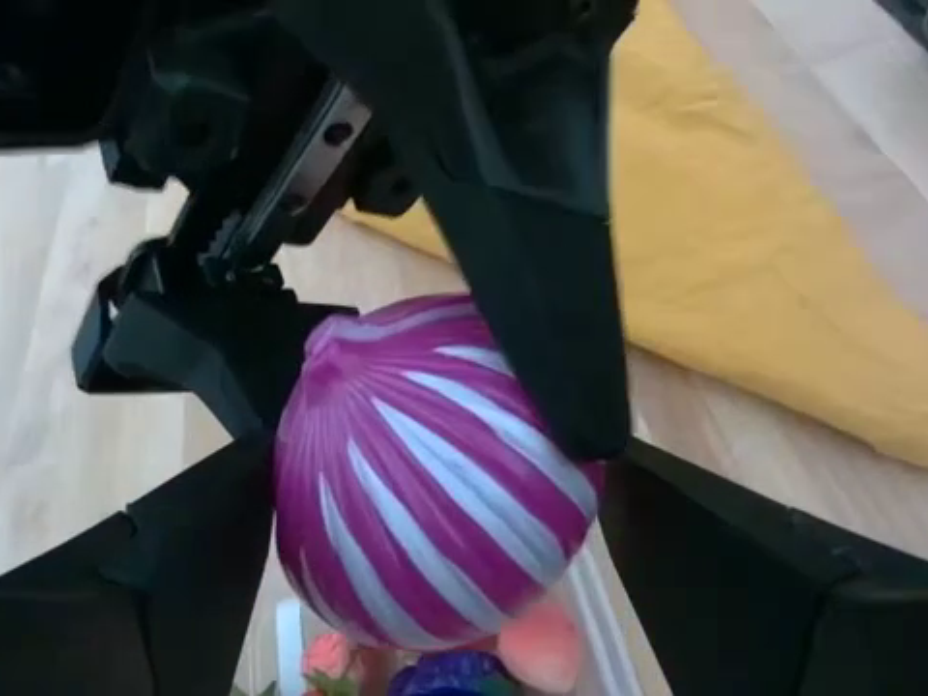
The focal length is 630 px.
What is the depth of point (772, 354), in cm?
24.2
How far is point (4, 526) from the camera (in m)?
0.373
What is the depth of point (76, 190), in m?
0.538
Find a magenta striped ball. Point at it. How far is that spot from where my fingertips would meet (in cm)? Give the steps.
Where the fingertips would meet: pixel (439, 462), depth ≈ 11.0 cm
Magenta striped ball: pixel (439, 503), depth ≈ 7.7 cm
Ahead = object depth − fingertip depth = 7.7 − 11.0 = -3.3 cm
Right of the fingertips ≈ -0.3 cm
Down from the fingertips ≈ -0.1 cm
Straight-line distance = √(ahead² + right² + down²) = √((-3.3)² + (-0.3)² + (-0.1)²) = 3.3 cm
